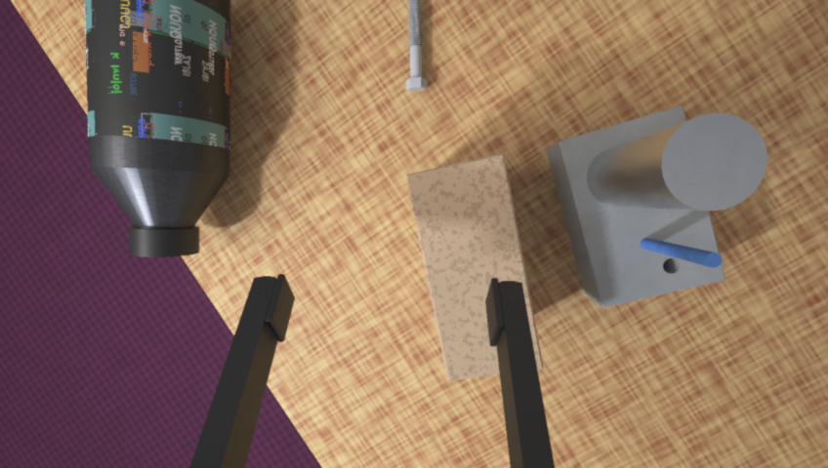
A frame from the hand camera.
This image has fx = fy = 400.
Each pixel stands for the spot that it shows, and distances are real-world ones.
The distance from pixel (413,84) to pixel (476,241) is 93 mm.
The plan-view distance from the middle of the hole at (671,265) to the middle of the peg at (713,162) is 45 mm.
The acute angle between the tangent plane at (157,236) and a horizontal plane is 27°.
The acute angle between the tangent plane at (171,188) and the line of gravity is 37°.
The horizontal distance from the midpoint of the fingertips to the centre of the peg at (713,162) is 96 mm.
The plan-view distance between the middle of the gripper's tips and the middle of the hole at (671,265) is 112 mm.
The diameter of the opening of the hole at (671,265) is 7 mm.
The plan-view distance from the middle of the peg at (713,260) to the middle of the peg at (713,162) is 31 mm.
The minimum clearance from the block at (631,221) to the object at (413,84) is 68 mm.
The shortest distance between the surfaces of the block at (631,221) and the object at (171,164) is 158 mm.
